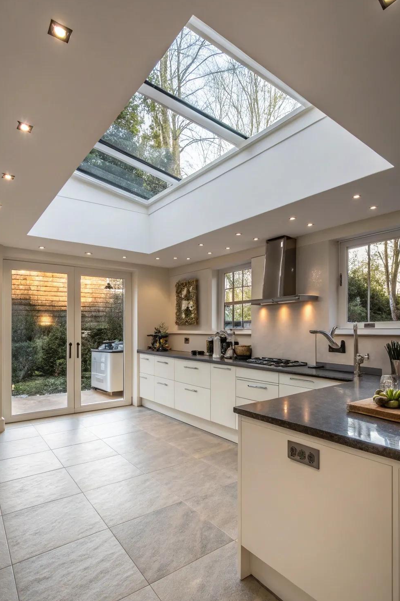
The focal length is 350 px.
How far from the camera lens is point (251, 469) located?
1.73m

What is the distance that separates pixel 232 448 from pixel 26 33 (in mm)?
3622

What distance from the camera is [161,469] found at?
10.3 feet

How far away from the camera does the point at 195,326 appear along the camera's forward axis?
17.8ft

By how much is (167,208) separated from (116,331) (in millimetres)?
2215

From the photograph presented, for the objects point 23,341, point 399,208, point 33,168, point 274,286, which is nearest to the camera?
point 33,168

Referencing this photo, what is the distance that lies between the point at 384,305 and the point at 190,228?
2100 mm

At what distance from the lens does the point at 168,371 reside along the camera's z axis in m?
4.86

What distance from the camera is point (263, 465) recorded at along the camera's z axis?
5.47 feet

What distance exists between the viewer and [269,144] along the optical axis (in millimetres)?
2935

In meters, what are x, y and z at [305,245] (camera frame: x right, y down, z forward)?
(1.12, -0.59, 3.78)

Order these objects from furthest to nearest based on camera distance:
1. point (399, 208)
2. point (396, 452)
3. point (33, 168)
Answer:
point (399, 208), point (33, 168), point (396, 452)

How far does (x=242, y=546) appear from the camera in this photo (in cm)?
178

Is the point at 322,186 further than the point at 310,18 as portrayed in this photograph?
Yes

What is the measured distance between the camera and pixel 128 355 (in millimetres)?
5685

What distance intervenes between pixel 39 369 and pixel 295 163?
13.6ft

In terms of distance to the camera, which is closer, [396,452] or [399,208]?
[396,452]

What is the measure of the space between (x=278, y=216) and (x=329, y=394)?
1635mm

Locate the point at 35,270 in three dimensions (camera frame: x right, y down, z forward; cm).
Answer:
(-227, -42, 490)

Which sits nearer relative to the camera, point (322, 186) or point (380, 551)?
point (380, 551)

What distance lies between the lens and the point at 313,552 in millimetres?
1444

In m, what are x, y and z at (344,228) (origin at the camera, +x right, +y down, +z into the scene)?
(1.39, -0.69, 3.42)

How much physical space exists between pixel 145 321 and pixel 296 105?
3.88 m
